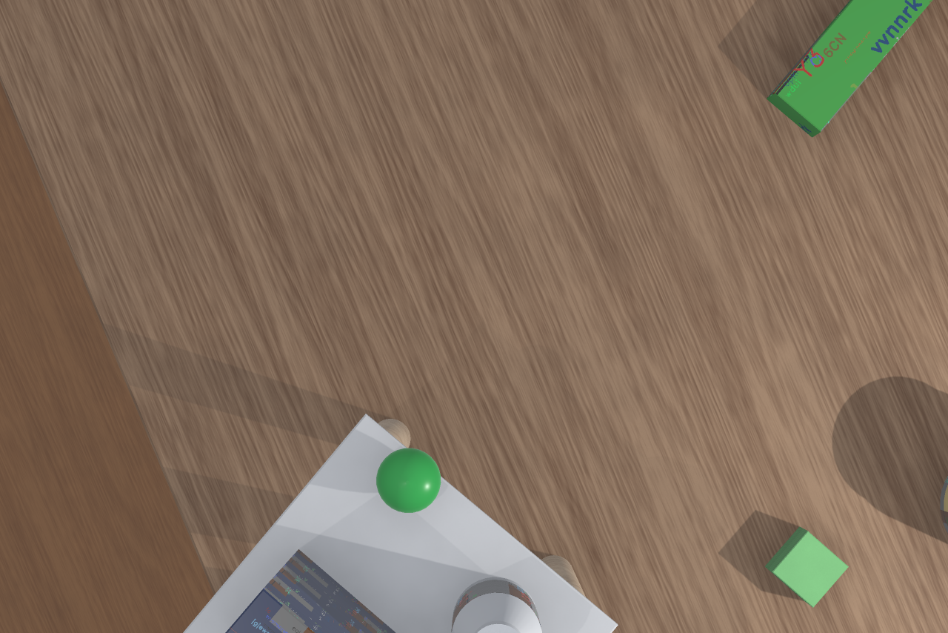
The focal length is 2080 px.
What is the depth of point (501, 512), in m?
1.52
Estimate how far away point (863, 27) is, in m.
1.48
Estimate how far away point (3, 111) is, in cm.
237.2
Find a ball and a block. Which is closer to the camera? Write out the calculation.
Ball: at (408, 480), depth ≈ 118.8 cm
Block: at (806, 566), depth ≈ 147.8 cm
Comparison: 118.8 < 147.8
Closer to the camera: ball
